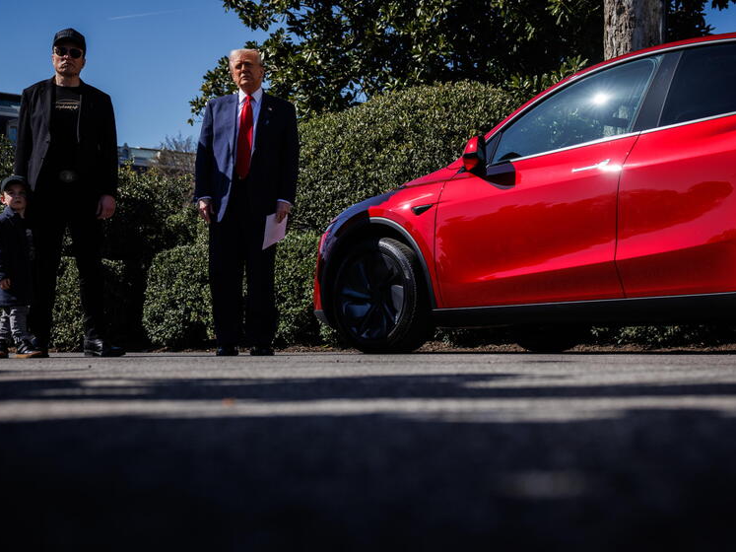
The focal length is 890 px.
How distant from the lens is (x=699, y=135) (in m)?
4.58

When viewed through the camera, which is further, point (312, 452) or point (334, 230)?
point (334, 230)

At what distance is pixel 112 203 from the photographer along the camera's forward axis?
638cm

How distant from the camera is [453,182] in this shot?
225 inches

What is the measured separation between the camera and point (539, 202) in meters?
5.10

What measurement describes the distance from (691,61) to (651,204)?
929mm

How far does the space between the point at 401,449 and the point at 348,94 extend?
13.6m

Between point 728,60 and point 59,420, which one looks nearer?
point 59,420

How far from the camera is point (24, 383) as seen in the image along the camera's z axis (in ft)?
11.1

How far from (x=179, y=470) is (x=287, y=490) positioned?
0.90 ft

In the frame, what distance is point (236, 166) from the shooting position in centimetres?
623

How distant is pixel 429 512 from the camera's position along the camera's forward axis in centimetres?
132

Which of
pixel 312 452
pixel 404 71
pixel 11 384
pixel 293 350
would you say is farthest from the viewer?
pixel 404 71

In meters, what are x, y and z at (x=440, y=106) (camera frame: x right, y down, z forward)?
(0.76, -1.76, 9.21)

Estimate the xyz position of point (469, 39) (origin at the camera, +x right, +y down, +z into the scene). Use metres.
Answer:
(1.68, -3.91, 14.68)

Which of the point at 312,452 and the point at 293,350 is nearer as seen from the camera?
the point at 312,452

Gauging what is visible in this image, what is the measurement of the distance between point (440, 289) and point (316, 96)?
9.68m

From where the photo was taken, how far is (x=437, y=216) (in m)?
5.67

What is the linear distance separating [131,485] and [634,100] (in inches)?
169

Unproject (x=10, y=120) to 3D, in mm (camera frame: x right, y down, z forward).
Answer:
(-30318, -13157, 75721)

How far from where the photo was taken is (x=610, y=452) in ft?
5.70

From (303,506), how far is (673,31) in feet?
50.5

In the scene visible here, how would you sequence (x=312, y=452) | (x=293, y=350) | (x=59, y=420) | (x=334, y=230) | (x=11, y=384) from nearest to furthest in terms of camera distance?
(x=312, y=452) < (x=59, y=420) < (x=11, y=384) < (x=334, y=230) < (x=293, y=350)
